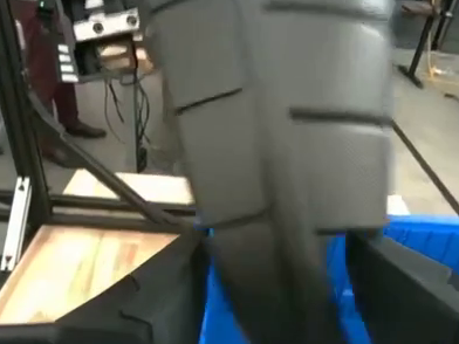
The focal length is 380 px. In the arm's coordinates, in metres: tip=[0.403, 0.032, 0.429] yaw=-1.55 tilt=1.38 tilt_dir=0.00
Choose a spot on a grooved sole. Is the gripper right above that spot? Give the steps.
Grooved sole: pixel (275, 235)
Where the gripper would land: (287, 238)
Gap right in the picture ≈ -0.006 m
Gap up in the picture ≈ -0.018 m
Picture right, in the arm's axes = (cos(yaw), sin(yaw)) = (cos(-1.55), sin(-1.55)) = (0.021, -1.000)
Picture up, in the arm's axes = (-sin(yaw), cos(yaw)) = (1.000, 0.021)
Move = gap right · picture right + gap up · picture up = -0.006 · (0.021, -1.000) + (-0.018) · (1.000, 0.021) = (-0.018, 0.006) m
New position = tip + move = (0.403, 0.032) + (-0.018, 0.006) = (0.385, 0.038) m
Length of the move = √((-0.018)² + 0.006²) = 0.019 m
Lined up (within 0.02 m)? 0.019 < 0.02, so yes
